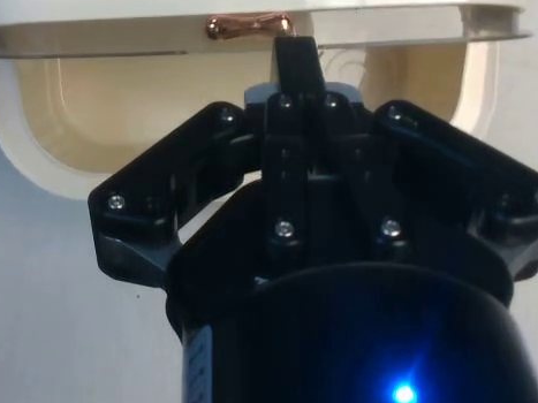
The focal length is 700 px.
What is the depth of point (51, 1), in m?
0.35
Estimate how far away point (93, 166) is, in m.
0.53
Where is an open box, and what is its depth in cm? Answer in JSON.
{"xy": [167, 107], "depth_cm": 63.0}
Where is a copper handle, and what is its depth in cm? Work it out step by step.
Pixel: (249, 27)
Edge pixels: (205, 28), (291, 23)
Apparent span = √((291 - 205)² + (28 - 23)²) = 86 px
Real span ≈ 4.3 cm
Distance = focal length · real span / apparent span = 700 · 4.3 / 86 = 35.0 cm
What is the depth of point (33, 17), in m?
0.35
